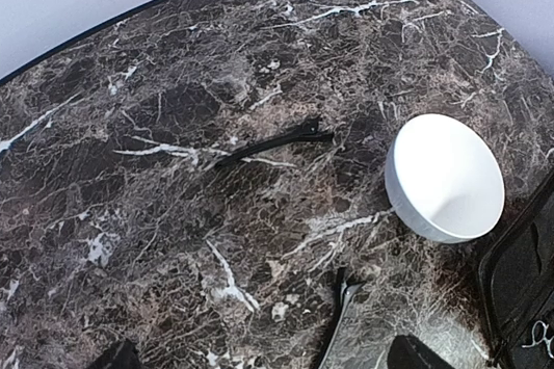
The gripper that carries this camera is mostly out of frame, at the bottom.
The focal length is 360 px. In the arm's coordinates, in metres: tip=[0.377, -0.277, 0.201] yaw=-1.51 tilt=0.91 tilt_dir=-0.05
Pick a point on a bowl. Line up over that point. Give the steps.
Bowl: pixel (444, 178)
Going straight down, the gripper lands at: (234, 350)
Offset right in the picture ≈ 0.201 m
Offset up in the picture ≈ 0.144 m
Picture right, in the arm's axes = (cos(yaw), sin(yaw)) = (cos(-1.51), sin(-1.51)) = (0.061, -0.998)
Picture up, in the arm's axes = (-sin(yaw), cos(yaw)) = (0.998, 0.061)
Move = offset right * picture right + offset up * picture up = 0.201 * (0.061, -0.998) + 0.144 * (0.998, 0.061) = (0.156, -0.192) m
New position = tip + move = (0.377, -0.277) + (0.156, -0.192) = (0.533, -0.469) m
Length of the move = sqrt(0.156^2 + (-0.192)^2) = 0.247 m
Lined up already (within 0.02 m)? 0.247 >= 0.02, so no
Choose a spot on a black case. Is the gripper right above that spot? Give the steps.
Black case: pixel (538, 259)
Going straight down, the gripper lands at: (234, 350)
Offset right in the picture ≈ 0.322 m
Offset up in the picture ≈ 0.054 m
Picture right, in the arm's axes = (cos(yaw), sin(yaw)) = (cos(-1.51), sin(-1.51)) = (0.061, -0.998)
Picture up, in the arm's axes = (-sin(yaw), cos(yaw)) = (0.998, 0.061)
Move = offset right * picture right + offset up * picture up = 0.322 * (0.061, -0.998) + 0.054 * (0.998, 0.061) = (0.074, -0.318) m
New position = tip + move = (0.377, -0.277) + (0.074, -0.318) = (0.451, -0.595) m
Length of the move = sqrt(0.074^2 + (-0.318)^2) = 0.326 m
Lined up (within 0.02 m)? 0.326 >= 0.02, so no
